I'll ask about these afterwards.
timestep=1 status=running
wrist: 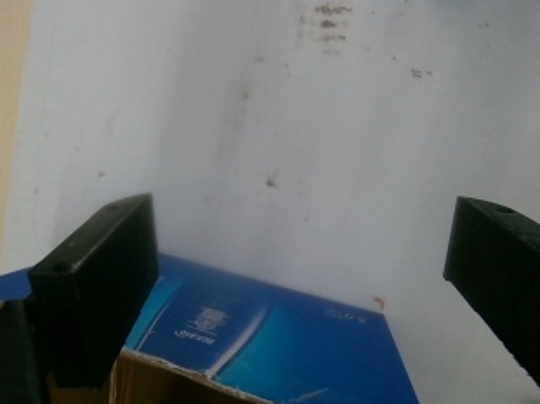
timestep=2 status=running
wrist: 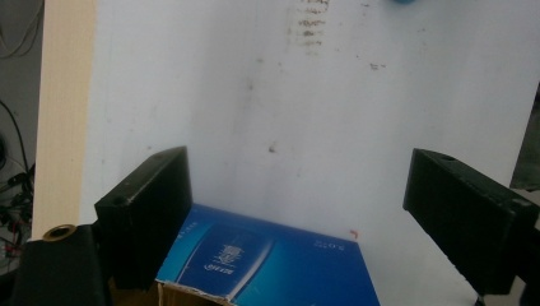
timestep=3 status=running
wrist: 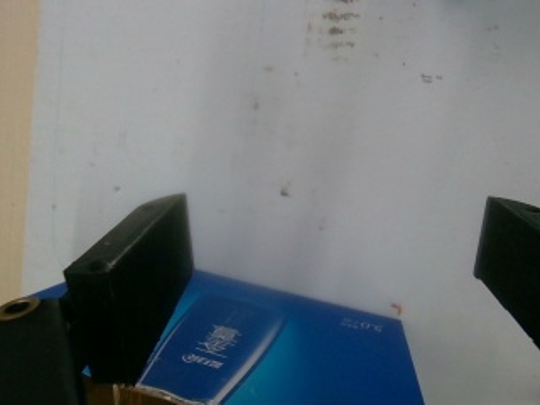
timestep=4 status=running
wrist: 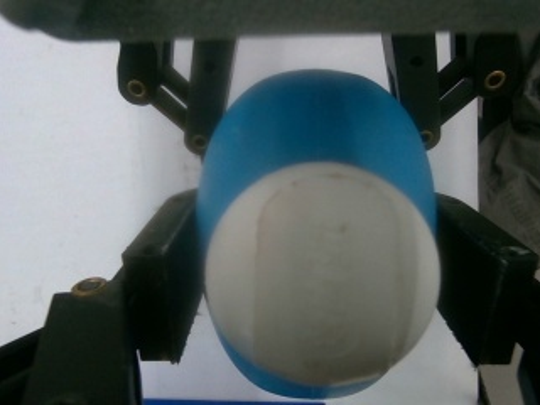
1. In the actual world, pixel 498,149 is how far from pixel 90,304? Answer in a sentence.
I'd say 52.5 centimeters.
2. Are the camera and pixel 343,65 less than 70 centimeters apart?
Yes.
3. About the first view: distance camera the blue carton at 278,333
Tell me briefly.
About 23.2 centimeters from the camera.
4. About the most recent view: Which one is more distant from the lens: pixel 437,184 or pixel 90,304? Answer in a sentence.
That would be pixel 437,184.
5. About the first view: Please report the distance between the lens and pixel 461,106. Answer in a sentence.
That's 29.5 centimeters.
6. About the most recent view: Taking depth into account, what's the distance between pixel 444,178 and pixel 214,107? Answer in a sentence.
It's about 28.7 centimeters.
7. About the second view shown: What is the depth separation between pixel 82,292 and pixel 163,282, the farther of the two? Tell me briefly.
13.0 centimeters farther.
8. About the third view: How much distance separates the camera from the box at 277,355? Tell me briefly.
21.7 centimeters or so.
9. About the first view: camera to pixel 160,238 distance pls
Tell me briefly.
Estimated at 33.5 centimeters.
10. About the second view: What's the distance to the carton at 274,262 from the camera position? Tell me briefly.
Roughly 23.4 centimeters.
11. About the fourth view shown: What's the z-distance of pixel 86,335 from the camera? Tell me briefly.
7.1 centimeters, roughly.
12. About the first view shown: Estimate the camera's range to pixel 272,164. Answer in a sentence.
Its depth is about 31.7 centimeters.
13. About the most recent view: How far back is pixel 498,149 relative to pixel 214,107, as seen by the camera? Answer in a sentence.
Depth difference is 38.4 centimeters.
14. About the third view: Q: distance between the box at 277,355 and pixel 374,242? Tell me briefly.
Close to 12.8 centimeters.
